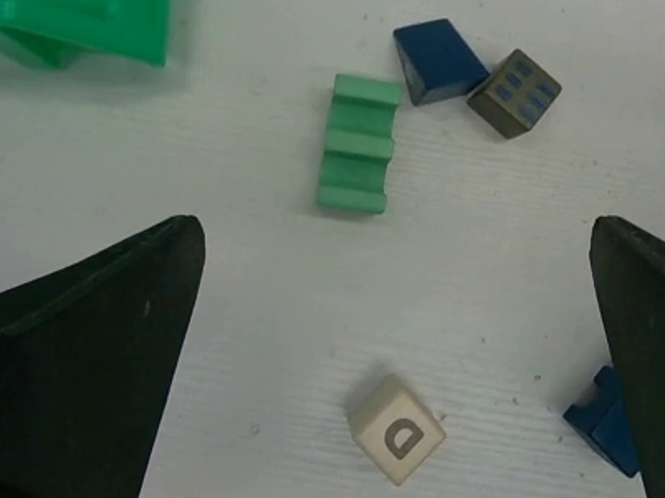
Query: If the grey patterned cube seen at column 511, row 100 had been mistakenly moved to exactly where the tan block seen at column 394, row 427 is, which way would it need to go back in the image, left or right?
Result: Right.
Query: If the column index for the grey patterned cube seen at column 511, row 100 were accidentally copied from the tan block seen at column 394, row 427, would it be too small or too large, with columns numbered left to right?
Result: Too small.
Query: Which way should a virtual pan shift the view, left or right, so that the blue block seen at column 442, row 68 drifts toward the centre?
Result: Right.
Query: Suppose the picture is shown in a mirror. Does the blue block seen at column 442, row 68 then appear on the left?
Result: Yes.
